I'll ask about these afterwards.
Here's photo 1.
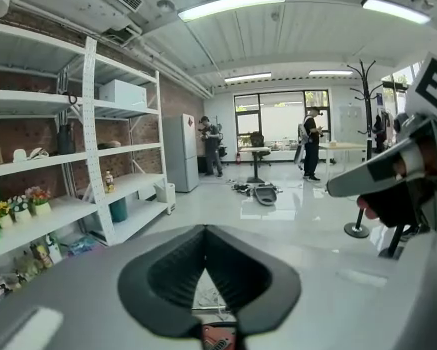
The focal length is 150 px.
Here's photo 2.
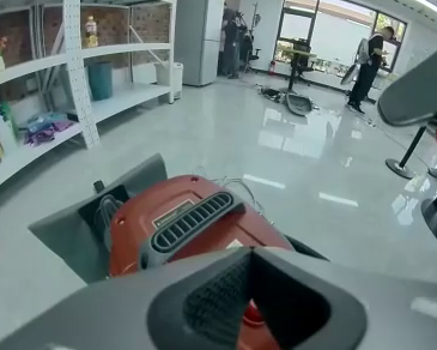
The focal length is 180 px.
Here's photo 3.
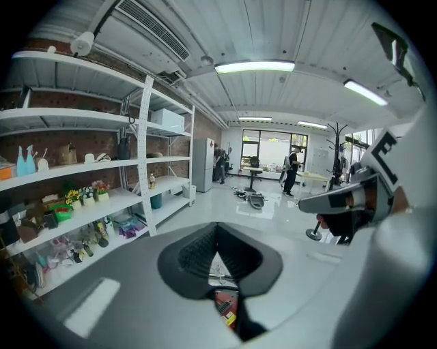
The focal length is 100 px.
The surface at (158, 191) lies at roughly 111 cm from the camera.
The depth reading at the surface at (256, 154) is 465 cm.
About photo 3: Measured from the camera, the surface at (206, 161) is 239 cm away.
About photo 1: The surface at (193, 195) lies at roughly 247 cm from the camera.
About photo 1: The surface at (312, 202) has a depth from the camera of 192 cm.
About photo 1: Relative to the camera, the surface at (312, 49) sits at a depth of 214 cm.
